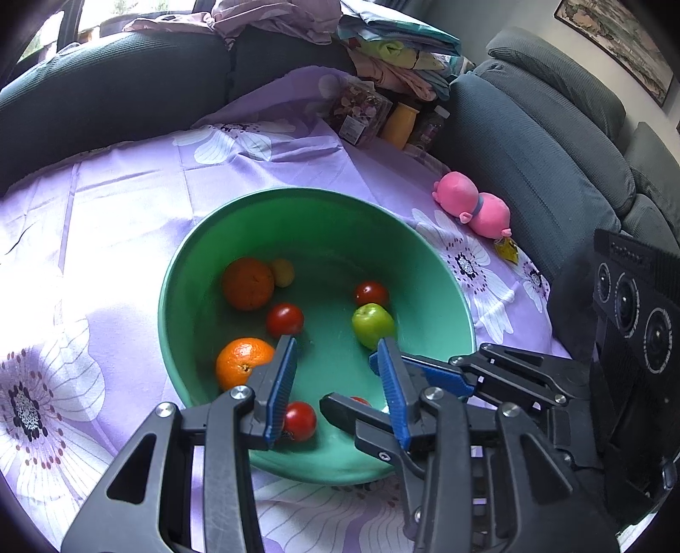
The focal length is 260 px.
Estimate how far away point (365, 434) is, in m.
0.087
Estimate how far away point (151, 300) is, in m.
0.148
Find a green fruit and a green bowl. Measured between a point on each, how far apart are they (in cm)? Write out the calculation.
Green fruit: pixel (372, 323), depth ≈ 20.0 cm
Green bowl: pixel (338, 240), depth ≈ 23.2 cm
Offset across the image ≈ 7.3 cm
Depth offset = 23.2 - 20.0 = 3.2 cm
Distance = √(offset across the image² + depth offset²) = √(7.3² + 3.2²) = 8.0 cm
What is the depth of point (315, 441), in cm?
15.4
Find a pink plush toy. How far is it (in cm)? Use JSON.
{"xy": [485, 212], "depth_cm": 43.6}
